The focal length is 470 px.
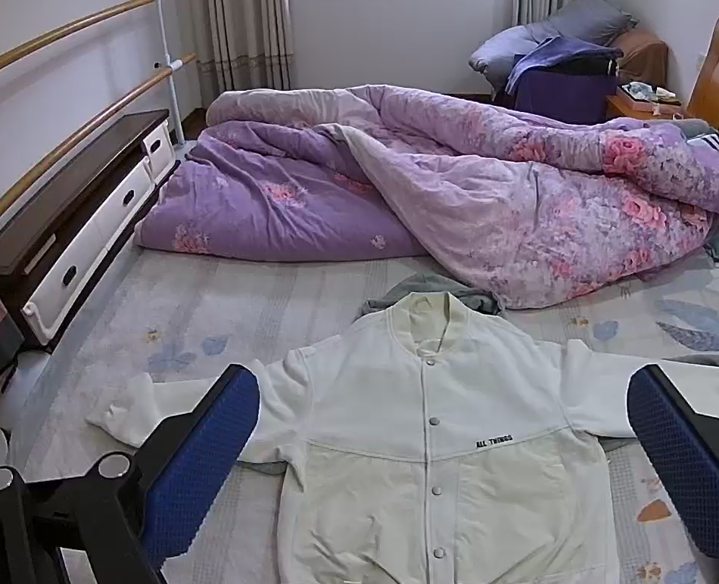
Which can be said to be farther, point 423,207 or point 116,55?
point 116,55

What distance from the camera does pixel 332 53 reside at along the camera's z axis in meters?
3.04

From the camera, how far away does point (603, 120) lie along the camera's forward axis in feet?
6.42

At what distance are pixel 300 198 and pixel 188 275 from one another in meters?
0.35

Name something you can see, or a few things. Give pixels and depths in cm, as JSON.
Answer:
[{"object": "crumpled purple floral quilt", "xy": [481, 191], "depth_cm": 103.9}, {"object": "white snap-button jacket", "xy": [443, 463], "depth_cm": 68.7}, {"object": "bed", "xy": [201, 304], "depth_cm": 102.7}]

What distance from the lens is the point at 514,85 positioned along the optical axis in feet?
6.67

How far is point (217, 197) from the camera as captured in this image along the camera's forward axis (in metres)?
1.19

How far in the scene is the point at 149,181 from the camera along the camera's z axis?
88.71 inches

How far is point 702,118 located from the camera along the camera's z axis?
4.480 ft

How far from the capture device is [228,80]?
10.310ft

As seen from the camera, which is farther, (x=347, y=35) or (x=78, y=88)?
(x=347, y=35)

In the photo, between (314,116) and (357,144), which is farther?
(314,116)

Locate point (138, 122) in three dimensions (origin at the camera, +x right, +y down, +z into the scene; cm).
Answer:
(-129.6, -89.8, 229.5)

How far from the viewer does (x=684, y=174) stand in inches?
33.55

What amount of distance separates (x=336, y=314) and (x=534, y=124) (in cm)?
79.8

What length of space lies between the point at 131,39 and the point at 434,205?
2512mm

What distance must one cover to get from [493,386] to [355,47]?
9.662 feet

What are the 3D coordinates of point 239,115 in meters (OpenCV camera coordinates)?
(-0.441, -0.602, 1.512)
